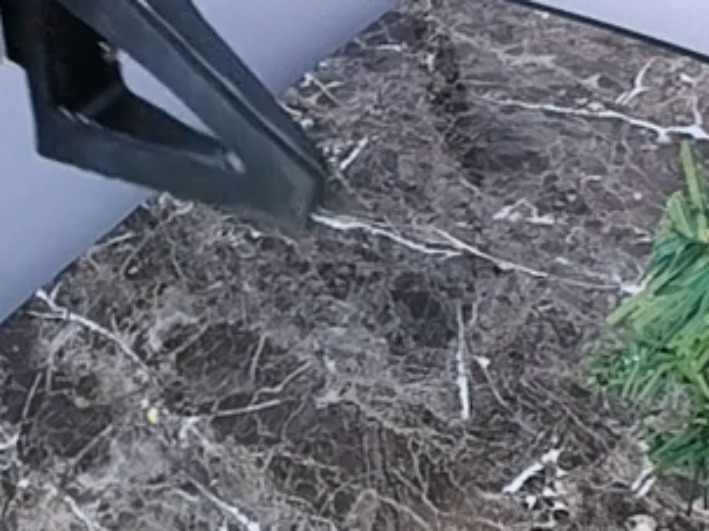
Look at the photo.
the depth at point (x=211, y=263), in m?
The depth is 0.612 metres.
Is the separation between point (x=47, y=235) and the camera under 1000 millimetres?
Yes.
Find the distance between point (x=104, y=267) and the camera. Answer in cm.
The depth is 64.4 centimetres.
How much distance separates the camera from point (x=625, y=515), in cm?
Close to 39.9 centimetres.
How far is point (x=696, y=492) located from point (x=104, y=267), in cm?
They're about 48.0 centimetres apart.
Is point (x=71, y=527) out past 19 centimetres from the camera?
Yes.
